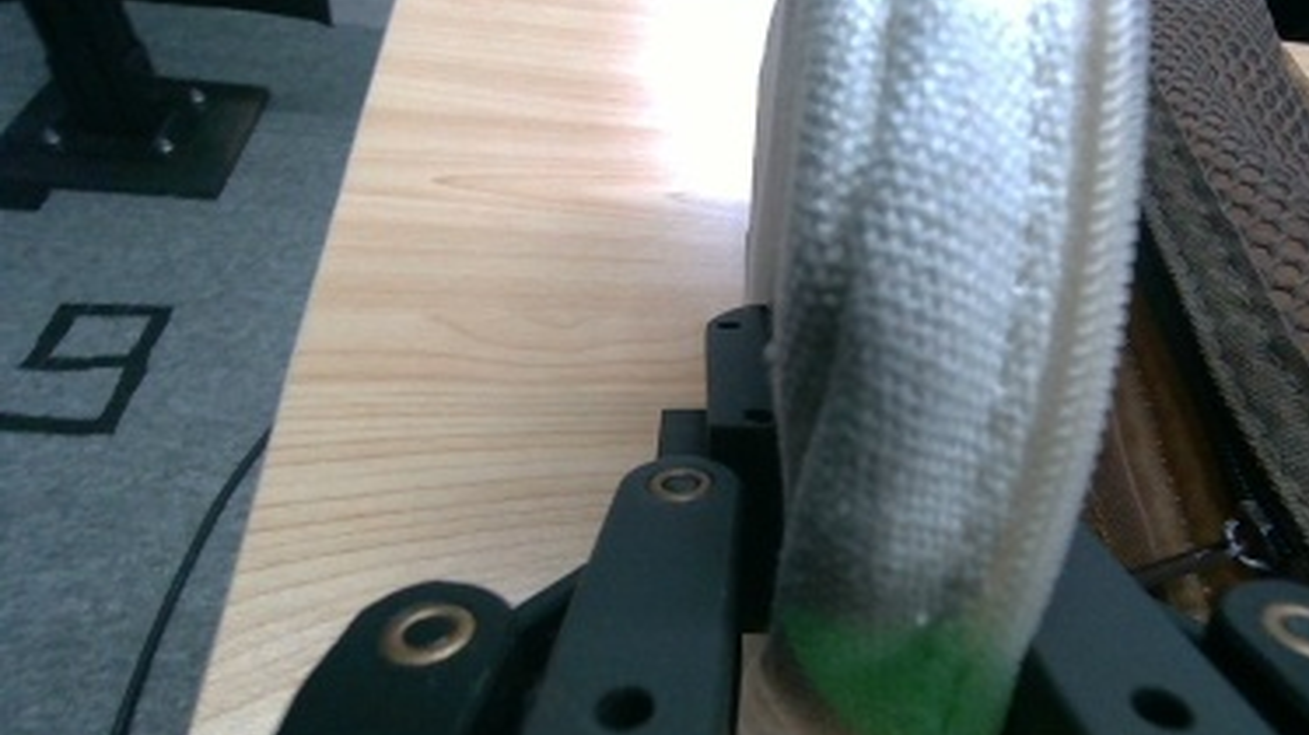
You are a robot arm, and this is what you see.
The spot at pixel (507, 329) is 0.000 m above the table.
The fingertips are 0.075 m off the table.
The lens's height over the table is 0.158 m.
